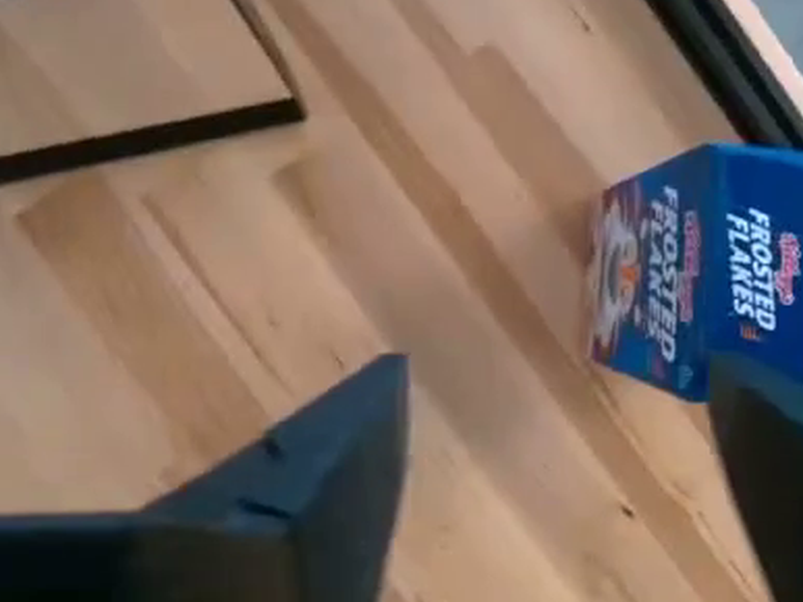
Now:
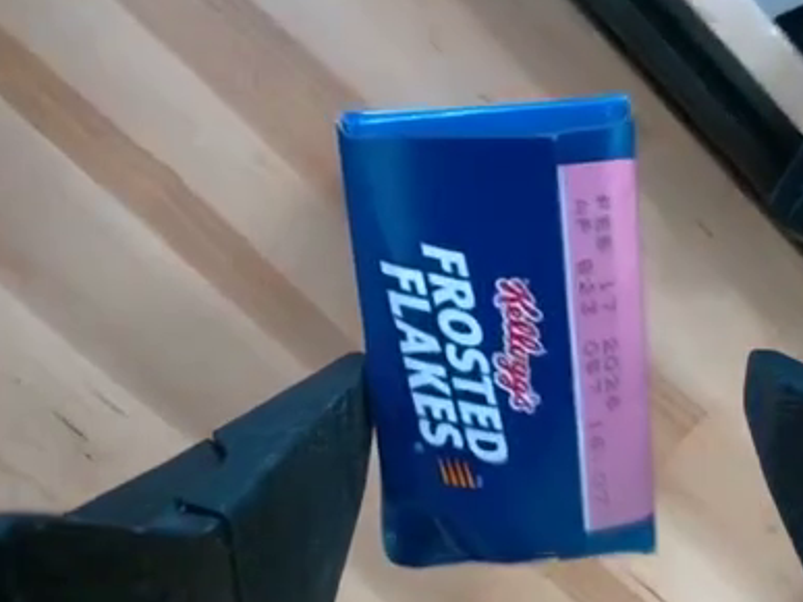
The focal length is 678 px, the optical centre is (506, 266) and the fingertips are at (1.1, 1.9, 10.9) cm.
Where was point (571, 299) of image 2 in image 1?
out of view
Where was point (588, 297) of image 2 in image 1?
out of view
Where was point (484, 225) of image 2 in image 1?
[778, 204]
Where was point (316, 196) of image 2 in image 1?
[546, 222]
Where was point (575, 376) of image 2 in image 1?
out of view
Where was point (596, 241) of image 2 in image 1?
out of view
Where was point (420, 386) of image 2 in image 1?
[737, 280]
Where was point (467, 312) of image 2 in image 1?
[766, 246]
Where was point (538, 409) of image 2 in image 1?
[793, 304]
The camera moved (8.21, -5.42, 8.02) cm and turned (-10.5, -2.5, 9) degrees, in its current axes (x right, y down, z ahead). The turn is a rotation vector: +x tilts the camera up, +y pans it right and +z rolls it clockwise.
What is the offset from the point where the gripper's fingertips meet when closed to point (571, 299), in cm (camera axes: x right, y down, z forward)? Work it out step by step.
Match in image 1: out of view, so can't triangulate
Depth ≈ 9.7 cm
Right of the camera = (x − centre x) × depth ÷ focal length = (571 − 506) × 9.7 ÷ 678 = 0.9 cm
Down from the camera = (y − centre y) × depth ÷ focal length = (299 − 266) × 9.7 ÷ 678 = 0.5 cm
From the fingertips = (right, down, depth) − fingertips = (0.9, 0.5, 9.7) − (1.1, 1.9, 10.9) = (-0.2, -1.4, -1.2) cm
Between the fingers? maybe
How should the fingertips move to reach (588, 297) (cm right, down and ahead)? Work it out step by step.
Match in image 1: out of view, so can't triangulate
Depth ≈ 9.7 cm
Right of the camera = (x − centre x) × depth ÷ focal length = (588 − 506) × 9.7 ÷ 678 = 1.2 cm
Down from the camera = (y − centre y) × depth ÷ focal length = (297 − 266) × 9.7 ÷ 678 = 0.4 cm
From the fingertips = (right, down, depth) − fingertips = (1.2, 0.4, 9.7) − (1.1, 1.9, 10.9) = (0.1, -1.5, -1.2) cm
Between the fingers? maybe
